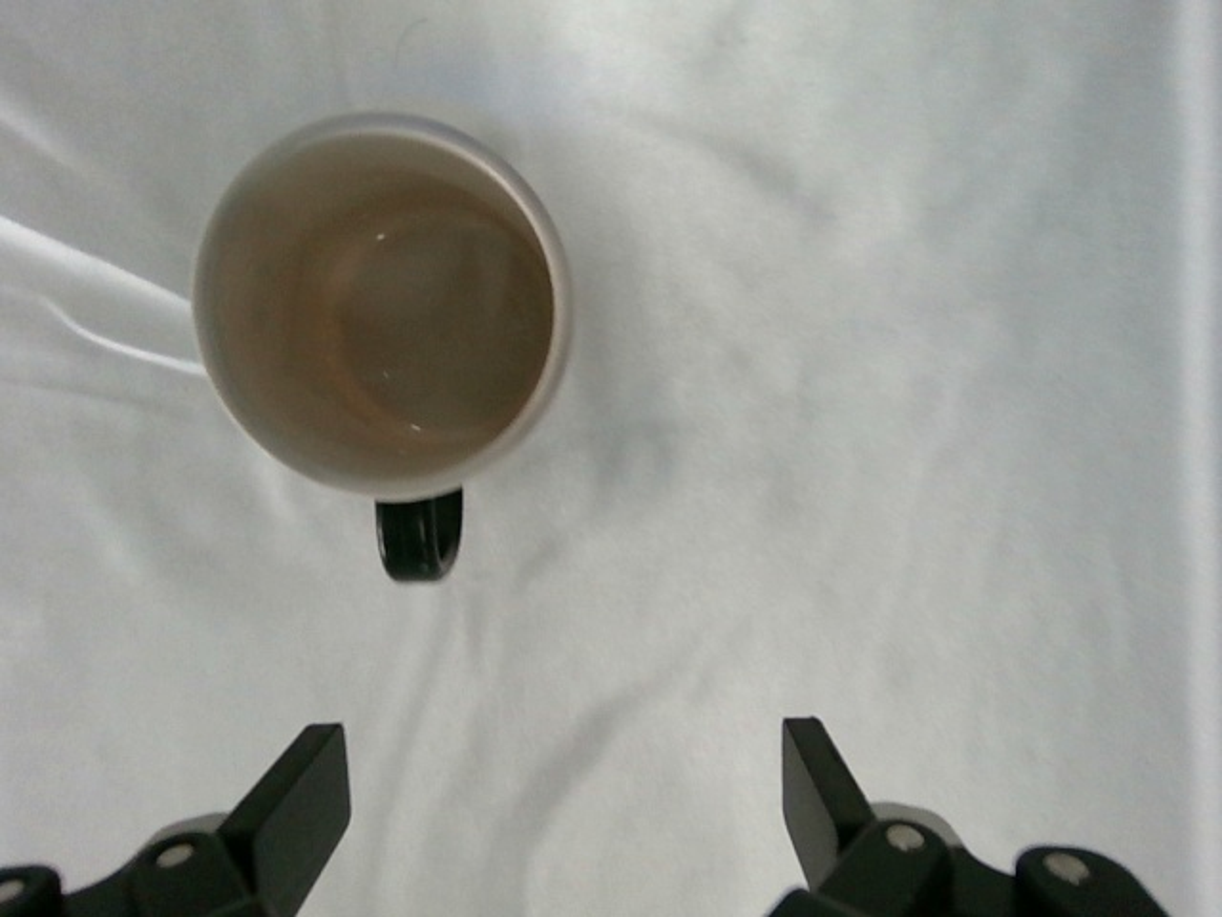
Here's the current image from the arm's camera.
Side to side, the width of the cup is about 12 cm.
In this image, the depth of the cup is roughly 26 cm.
